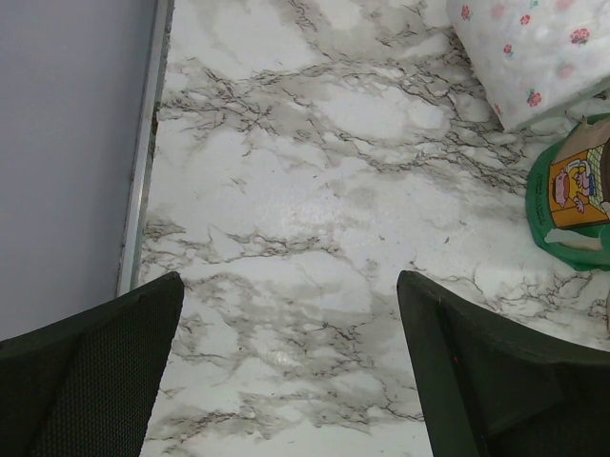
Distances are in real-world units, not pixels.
What is the Euclidean distance between the spot at (420, 281) and the spot at (534, 146)?
Somewhere around 10.3 inches.
The spot at (420, 281): more than 11 inches from the lens or not? Reply YES or NO.
NO
How far does the camera sit from the spot at (166, 92)?
Its depth is about 13.9 inches.
In this photo, does the spot at (534, 146) lie less than 7 inches from the point the shot was taken from? Reply YES or NO.
NO
Please give distance of the spot at (501, 228) from the spot at (211, 192).
Looks like 10.1 inches.
What's the distance to the spot at (587, 165) from the camera position?
Maybe 9.2 inches.
